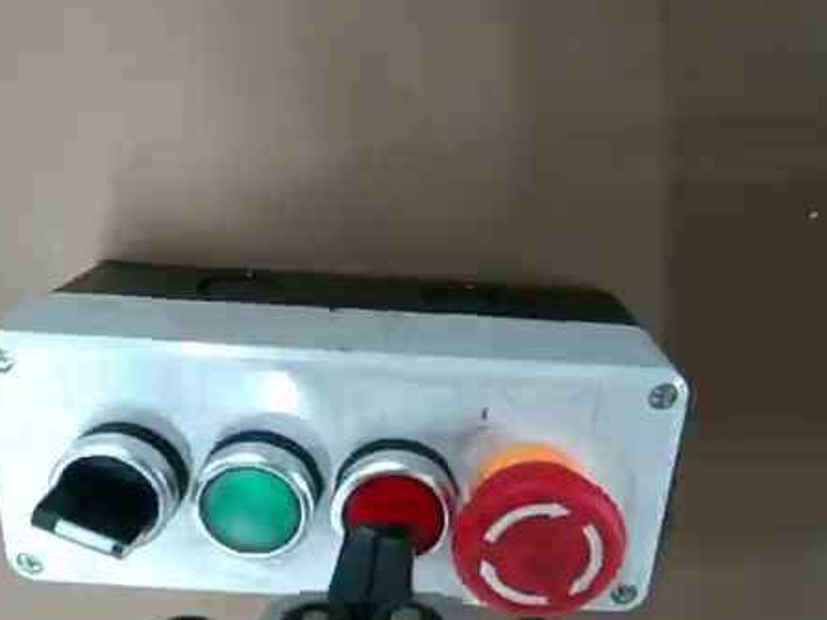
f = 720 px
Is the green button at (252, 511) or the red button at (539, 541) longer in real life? red button
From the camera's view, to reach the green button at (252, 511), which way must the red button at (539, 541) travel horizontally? left
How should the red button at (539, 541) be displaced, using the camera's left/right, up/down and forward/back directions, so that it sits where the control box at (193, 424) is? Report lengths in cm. 8.0 to the left, 2.3 up, 1.5 forward
